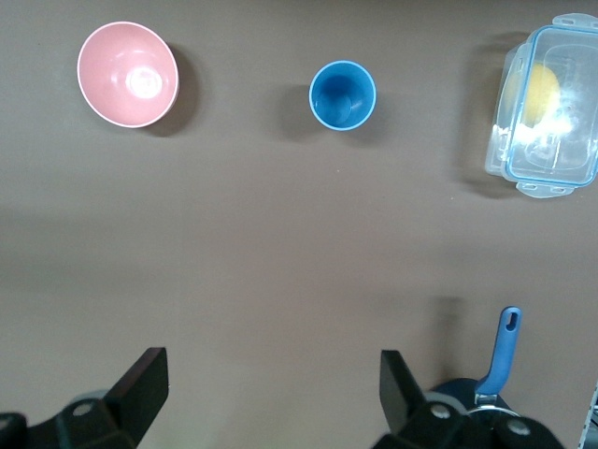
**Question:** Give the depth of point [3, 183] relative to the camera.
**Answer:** 56.4 cm, roughly.

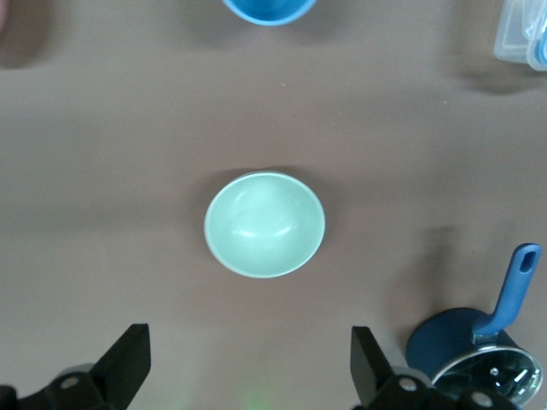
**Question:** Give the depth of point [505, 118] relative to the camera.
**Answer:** 40.5 cm, roughly.

